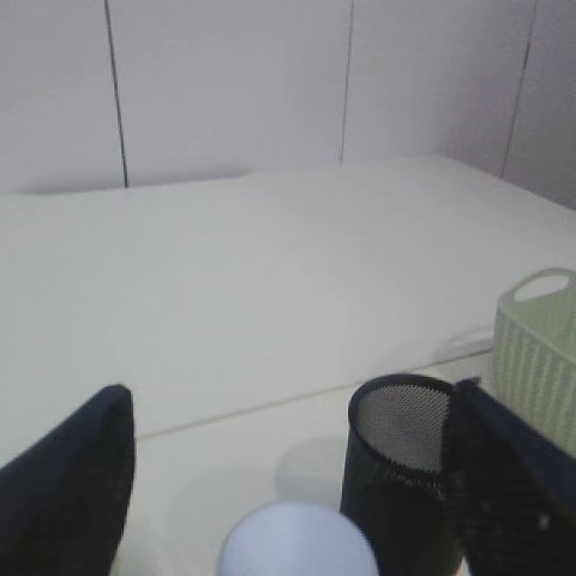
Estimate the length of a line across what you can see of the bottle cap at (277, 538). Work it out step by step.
Real size ≈ 3.3 cm
Edges: (227, 538), (364, 538)
Size in pixels = 364 - 227 = 137 px
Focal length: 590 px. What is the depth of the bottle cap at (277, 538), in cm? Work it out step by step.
Distance from the camera = focal length · real size / size in pixels = 590 · 3.3 / 137 = 14.2 cm
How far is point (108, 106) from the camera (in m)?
0.860
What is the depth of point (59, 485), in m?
0.083
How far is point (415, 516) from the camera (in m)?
0.317
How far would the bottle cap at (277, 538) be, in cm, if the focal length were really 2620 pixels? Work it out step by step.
Distance from the camera = focal length · real size / size in pixels = 2620 · 3.3 / 137 = 63.1 cm
